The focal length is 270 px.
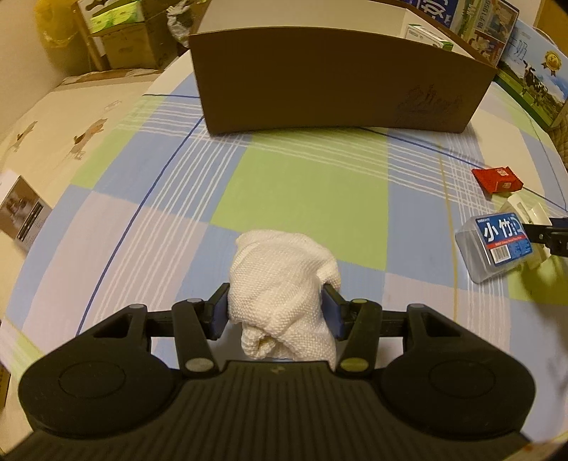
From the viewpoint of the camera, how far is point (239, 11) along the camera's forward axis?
32.4 cm

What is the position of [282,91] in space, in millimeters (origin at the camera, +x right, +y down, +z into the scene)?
(4, -128, 232)

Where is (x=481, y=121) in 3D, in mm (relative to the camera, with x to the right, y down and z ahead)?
(339, -172, 317)

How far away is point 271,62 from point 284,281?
18.5cm

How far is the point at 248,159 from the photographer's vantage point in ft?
0.84

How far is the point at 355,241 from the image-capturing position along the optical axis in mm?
210

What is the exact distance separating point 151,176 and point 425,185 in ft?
0.93

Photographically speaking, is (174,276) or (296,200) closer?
(174,276)

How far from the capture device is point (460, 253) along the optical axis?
205mm

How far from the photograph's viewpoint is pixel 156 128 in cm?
28.1

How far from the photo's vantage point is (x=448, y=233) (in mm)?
216

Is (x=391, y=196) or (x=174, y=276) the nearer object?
(x=174, y=276)

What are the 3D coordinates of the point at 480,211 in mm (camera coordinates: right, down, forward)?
(224, -15, 230)

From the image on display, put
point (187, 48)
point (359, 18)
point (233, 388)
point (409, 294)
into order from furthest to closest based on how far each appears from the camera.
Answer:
1. point (187, 48)
2. point (359, 18)
3. point (409, 294)
4. point (233, 388)

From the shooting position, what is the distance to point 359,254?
20.4cm

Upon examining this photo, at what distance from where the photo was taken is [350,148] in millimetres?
268

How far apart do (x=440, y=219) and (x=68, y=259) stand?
360 mm

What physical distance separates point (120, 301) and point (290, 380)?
177 millimetres

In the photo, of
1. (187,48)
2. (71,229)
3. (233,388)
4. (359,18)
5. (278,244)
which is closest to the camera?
(233,388)

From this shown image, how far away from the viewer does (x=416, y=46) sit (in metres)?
0.18

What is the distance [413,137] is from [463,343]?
0.945 feet

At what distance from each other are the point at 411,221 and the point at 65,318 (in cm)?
32.3

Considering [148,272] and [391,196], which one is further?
[391,196]
